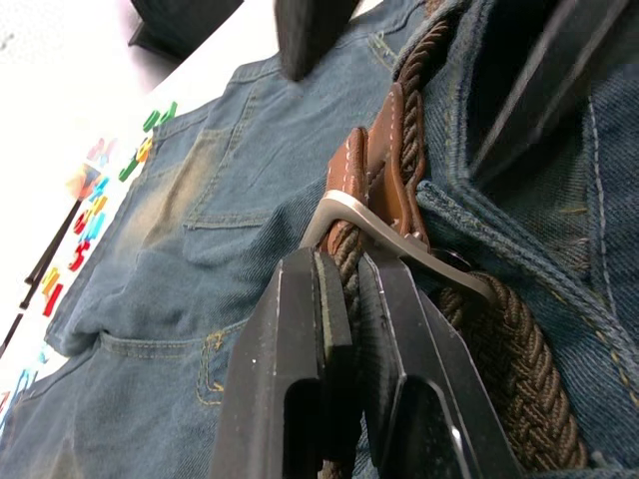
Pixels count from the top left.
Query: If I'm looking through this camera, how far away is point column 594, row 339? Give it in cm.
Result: The camera is 8.5 cm from point column 594, row 339.
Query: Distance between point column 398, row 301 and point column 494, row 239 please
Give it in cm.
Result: About 3.7 cm, straight-line.
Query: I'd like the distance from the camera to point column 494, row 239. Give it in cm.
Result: That's 9.1 cm.
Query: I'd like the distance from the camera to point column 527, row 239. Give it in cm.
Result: Roughly 9.1 cm from the viewpoint.
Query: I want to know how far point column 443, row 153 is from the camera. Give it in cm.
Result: Estimated at 10.4 cm.
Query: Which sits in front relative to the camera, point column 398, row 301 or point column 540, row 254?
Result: That's point column 398, row 301.
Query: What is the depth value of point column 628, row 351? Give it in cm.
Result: Somewhere near 8.0 cm.
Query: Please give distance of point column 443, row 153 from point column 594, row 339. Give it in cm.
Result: Somewhere around 5.6 cm.
